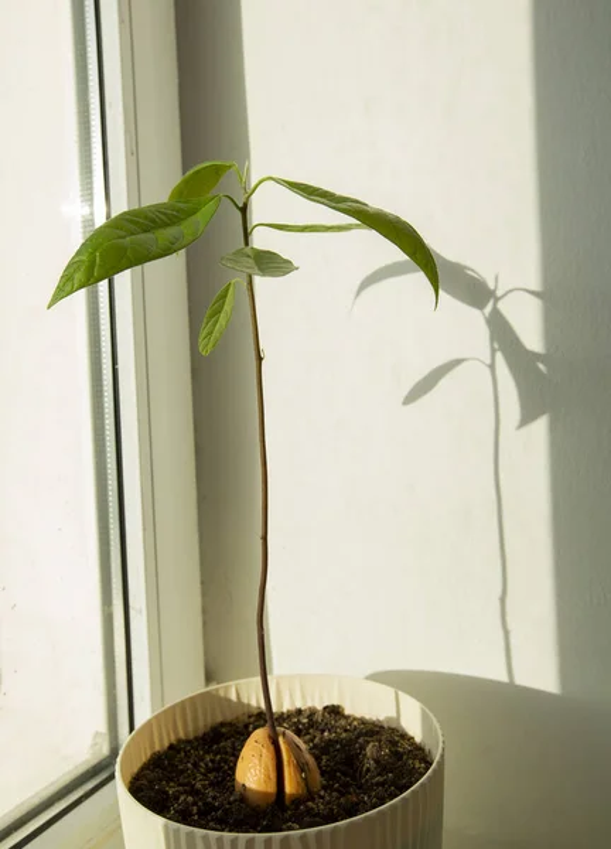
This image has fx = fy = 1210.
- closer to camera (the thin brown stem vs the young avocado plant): The young avocado plant.
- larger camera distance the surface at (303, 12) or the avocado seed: The surface at (303, 12).
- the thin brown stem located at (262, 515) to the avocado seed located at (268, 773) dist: 12.0 centimetres.
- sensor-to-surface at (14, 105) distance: 66.4 centimetres.
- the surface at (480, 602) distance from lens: 68.0 centimetres.
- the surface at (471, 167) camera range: 66.0 centimetres.
